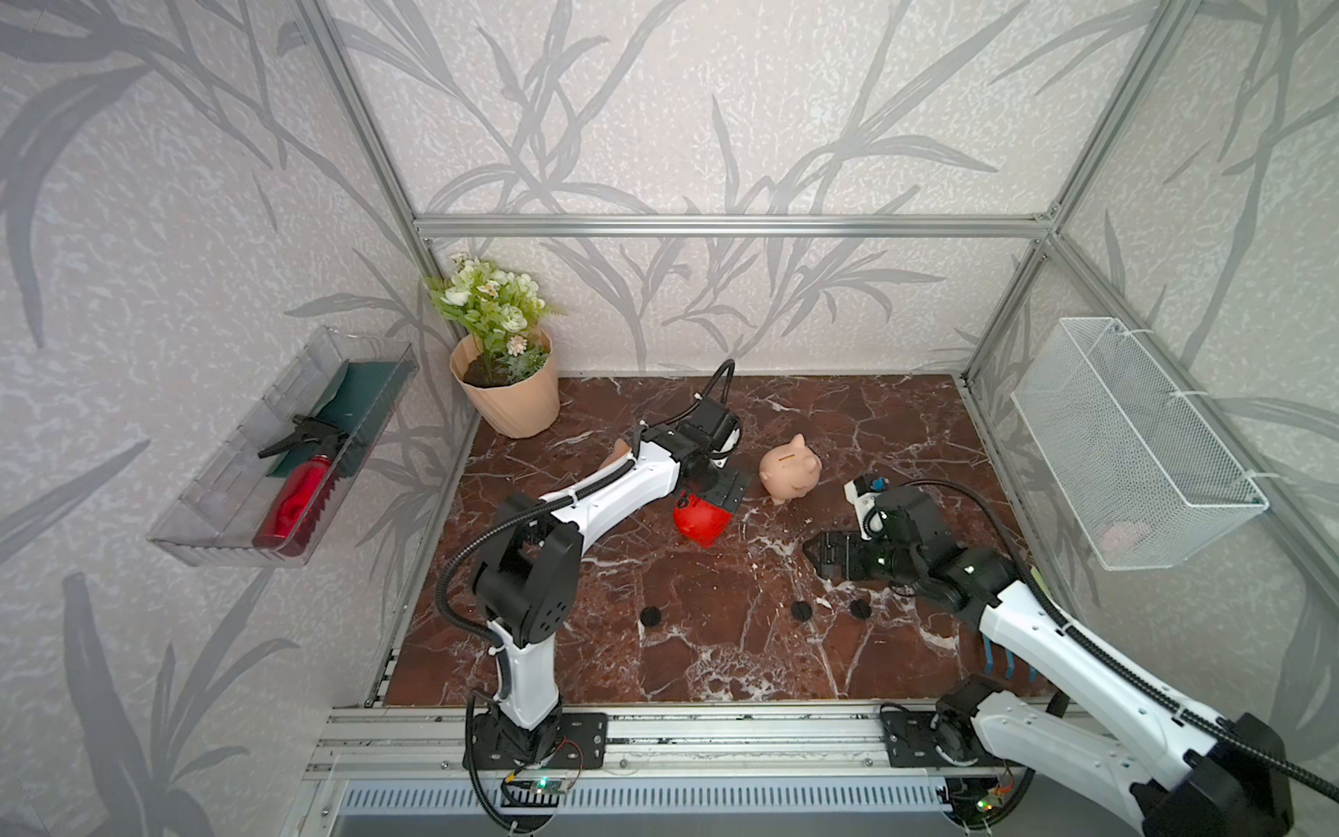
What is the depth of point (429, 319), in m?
1.062
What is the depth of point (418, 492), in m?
1.019
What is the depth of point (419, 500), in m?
1.018
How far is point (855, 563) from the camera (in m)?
0.703
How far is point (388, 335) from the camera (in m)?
0.923
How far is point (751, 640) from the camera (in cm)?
84.7
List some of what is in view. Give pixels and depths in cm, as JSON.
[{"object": "pale pink piggy bank", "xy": [787, 471], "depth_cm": 95.8}, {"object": "green cloth in tray", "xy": [358, 401], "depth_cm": 75.8}, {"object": "terracotta pot with flowers", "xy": [508, 364], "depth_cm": 101.1}]
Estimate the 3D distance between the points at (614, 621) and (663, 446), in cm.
38.9
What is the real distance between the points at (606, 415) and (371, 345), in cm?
46.1
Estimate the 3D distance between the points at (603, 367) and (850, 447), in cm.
61.5
